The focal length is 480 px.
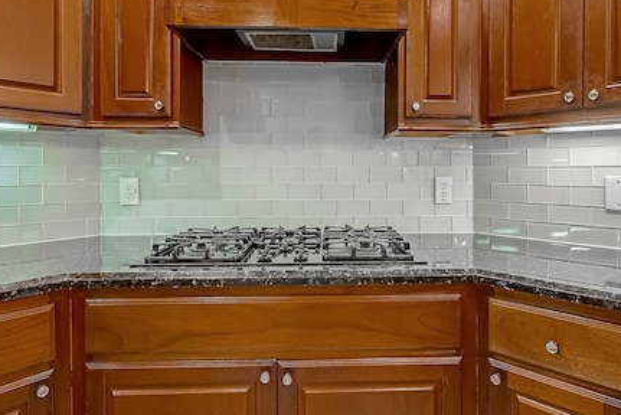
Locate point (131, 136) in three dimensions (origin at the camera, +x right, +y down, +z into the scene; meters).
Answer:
(-0.72, -0.29, 1.95)

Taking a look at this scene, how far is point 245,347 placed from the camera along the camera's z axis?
1381 mm

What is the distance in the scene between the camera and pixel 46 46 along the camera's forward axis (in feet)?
4.78

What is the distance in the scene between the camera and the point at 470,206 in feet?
6.57

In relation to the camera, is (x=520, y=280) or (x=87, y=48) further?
(x=87, y=48)

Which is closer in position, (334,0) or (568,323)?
(568,323)

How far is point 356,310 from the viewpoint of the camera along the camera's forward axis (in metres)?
1.38

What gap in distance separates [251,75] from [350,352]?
1.15m

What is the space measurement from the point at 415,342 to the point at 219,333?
548mm

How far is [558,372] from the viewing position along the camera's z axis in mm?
1247

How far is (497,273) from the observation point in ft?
4.41

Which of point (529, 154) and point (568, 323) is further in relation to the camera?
point (529, 154)

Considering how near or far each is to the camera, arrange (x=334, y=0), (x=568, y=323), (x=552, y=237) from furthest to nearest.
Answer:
(x=552, y=237)
(x=334, y=0)
(x=568, y=323)

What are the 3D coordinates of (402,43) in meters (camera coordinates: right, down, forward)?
(0.30, -0.54, 1.55)

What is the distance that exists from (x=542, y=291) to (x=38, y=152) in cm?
175

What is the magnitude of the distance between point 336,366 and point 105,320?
0.65m

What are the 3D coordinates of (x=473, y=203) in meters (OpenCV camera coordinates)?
(0.68, -0.02, 2.00)

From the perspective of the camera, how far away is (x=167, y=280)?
4.43 feet

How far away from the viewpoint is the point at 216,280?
1351 mm

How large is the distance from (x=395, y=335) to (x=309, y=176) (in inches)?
31.9

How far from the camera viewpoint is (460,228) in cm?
200

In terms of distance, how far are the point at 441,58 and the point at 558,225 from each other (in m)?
0.76

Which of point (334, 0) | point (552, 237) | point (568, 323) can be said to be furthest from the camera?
point (552, 237)
